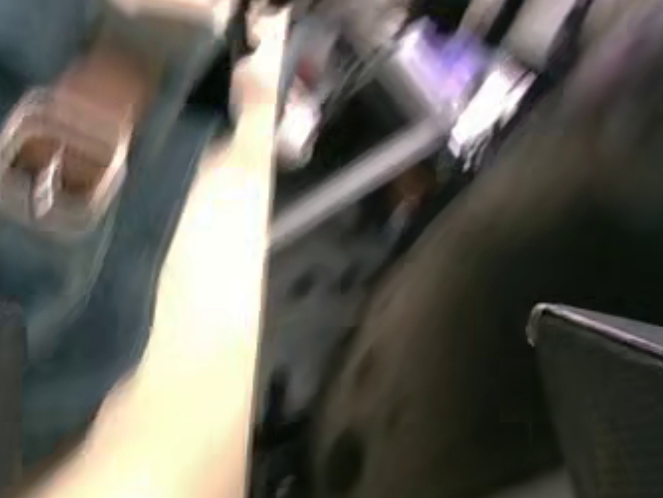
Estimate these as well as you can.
Input: How far away from the viewer does pixel (x=196, y=76) sit, in meters?
Output: 0.434
Input: How big is the depth gap between pixel (x=223, y=265) and pixel (x=62, y=242), in meters?
Output: 0.083
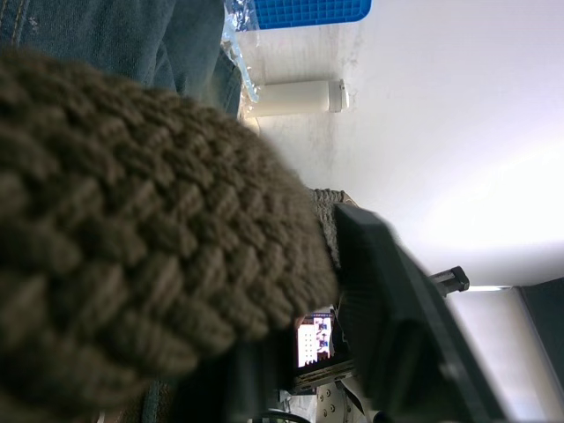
Input: How far away from the viewer does pixel (x=394, y=279) sit, in meters?
Output: 0.067
Input: How big is the depth gap between pixel (x=313, y=90) and pixel (x=437, y=307), in meters?
Output: 0.767
